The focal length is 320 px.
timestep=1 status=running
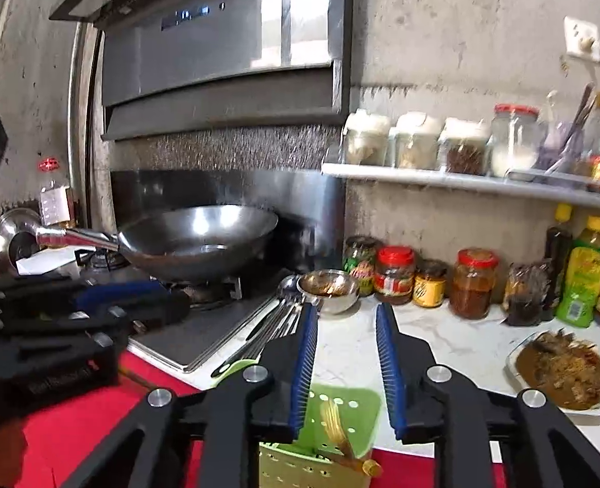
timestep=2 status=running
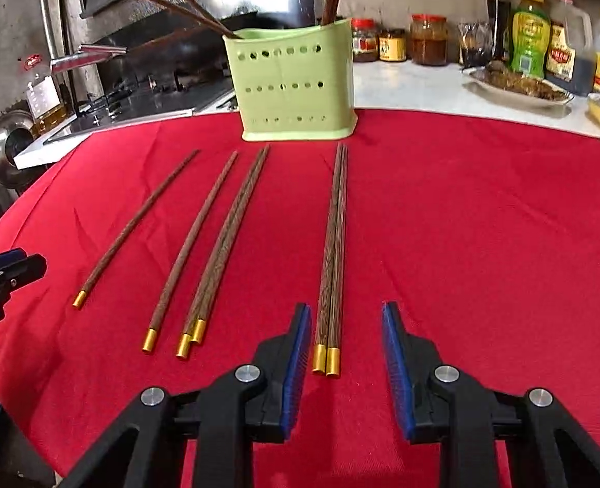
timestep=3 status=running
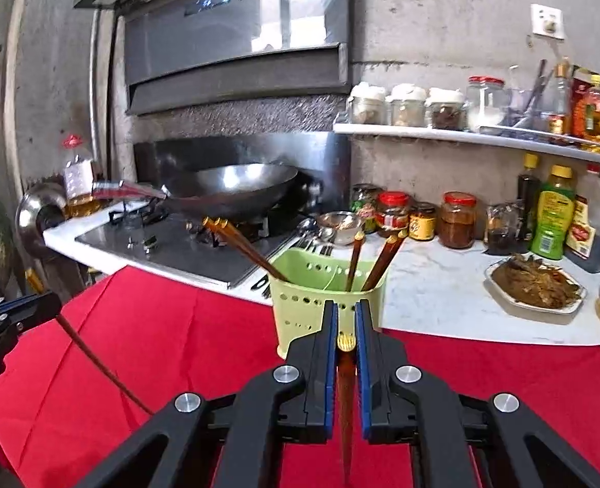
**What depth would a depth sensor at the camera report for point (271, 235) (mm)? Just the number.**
827

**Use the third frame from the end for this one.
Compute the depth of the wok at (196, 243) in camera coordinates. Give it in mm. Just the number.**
767

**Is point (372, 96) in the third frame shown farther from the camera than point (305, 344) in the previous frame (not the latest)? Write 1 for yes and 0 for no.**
1

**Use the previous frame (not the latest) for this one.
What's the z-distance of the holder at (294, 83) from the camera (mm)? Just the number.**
319

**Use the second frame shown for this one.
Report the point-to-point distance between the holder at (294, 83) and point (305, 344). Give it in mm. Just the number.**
300

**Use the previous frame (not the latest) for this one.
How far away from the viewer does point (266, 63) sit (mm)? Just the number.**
308

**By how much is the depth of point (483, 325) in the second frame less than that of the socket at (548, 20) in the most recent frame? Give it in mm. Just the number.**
294

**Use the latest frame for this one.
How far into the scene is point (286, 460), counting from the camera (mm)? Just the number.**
280

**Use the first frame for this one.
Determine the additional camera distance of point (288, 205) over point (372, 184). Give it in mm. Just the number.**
100

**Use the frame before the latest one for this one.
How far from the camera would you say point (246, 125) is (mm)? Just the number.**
374

